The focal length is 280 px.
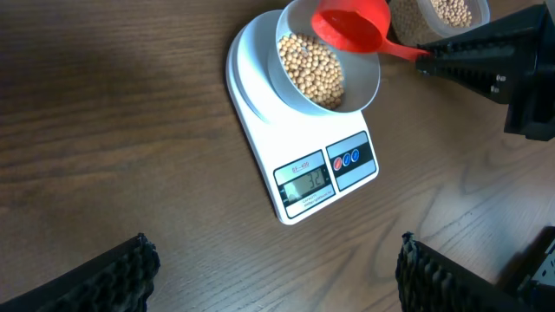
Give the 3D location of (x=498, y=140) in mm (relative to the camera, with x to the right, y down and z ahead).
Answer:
(416, -29, 531)

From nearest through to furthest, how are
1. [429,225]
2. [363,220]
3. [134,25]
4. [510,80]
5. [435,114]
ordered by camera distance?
1. [510,80]
2. [134,25]
3. [363,220]
4. [429,225]
5. [435,114]

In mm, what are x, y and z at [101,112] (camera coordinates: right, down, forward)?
(-159, -39, 248)

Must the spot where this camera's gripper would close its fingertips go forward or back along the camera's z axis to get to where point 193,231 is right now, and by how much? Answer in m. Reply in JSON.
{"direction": "forward", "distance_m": 0.170}

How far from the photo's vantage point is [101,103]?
0.818ft

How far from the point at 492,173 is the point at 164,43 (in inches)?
22.22

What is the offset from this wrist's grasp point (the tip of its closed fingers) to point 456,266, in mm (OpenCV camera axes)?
(49, -3, -19)

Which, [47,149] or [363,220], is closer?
[47,149]

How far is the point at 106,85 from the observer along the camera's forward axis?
0.833ft

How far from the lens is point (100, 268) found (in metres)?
0.07

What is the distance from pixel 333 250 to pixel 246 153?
15.1 centimetres

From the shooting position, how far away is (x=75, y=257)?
22.2 cm

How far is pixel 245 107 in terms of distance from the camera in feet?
0.94

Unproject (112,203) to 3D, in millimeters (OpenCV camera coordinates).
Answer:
(-144, 40, 240)

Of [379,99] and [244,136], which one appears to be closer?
[244,136]

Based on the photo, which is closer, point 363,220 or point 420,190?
point 363,220

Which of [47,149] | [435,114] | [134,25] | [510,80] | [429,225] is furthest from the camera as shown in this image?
[435,114]

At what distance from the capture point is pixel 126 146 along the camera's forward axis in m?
0.25

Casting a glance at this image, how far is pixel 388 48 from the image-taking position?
23.6cm

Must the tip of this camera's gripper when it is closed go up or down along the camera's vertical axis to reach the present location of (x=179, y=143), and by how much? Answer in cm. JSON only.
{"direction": "up", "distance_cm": 4.6}

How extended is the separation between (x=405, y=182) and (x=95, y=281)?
0.40 meters

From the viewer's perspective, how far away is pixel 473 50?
0.20 metres

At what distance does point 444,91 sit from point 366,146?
23.7 cm

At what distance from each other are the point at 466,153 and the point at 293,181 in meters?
0.36

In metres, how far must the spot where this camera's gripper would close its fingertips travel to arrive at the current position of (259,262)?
0.21

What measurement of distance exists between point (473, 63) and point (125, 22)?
306 millimetres

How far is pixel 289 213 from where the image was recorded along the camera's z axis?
294 millimetres
